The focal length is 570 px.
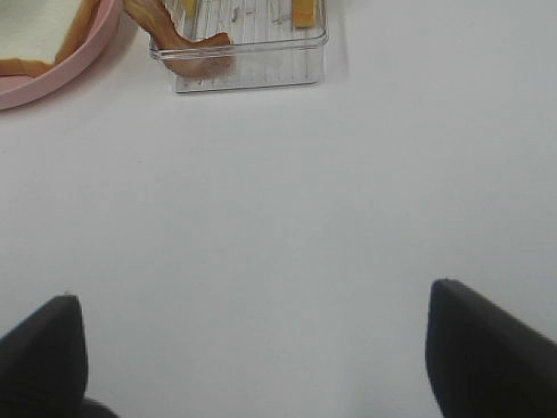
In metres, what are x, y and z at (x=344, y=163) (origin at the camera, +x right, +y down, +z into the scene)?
(0.046, -0.032, 0.403)

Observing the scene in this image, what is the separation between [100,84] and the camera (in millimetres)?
468

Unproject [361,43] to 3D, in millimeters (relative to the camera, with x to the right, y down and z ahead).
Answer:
(68, -135, 464)

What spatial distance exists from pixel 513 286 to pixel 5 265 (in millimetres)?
325

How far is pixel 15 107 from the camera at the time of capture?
1.516 ft

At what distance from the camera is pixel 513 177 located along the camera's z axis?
385 mm

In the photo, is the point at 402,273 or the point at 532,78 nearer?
the point at 402,273

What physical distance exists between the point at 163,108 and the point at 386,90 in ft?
0.572

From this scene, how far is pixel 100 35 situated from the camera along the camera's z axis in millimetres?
461

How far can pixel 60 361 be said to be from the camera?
0.105 metres

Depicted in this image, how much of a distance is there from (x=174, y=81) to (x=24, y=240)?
16.5 centimetres

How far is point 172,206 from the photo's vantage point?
0.396 meters

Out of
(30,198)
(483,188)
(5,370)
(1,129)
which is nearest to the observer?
(5,370)

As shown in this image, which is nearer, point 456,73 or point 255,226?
point 255,226

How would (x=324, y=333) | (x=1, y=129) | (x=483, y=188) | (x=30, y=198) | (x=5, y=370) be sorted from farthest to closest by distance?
(x=1, y=129) > (x=30, y=198) > (x=483, y=188) > (x=324, y=333) > (x=5, y=370)

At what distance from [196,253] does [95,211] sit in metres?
0.085

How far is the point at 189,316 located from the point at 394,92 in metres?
0.225

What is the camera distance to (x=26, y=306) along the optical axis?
14.39 inches

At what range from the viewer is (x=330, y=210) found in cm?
38.3

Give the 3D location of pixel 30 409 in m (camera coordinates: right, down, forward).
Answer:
(-0.040, 0.032, 0.093)

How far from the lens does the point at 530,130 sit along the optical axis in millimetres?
404

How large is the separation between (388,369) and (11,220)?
276 mm
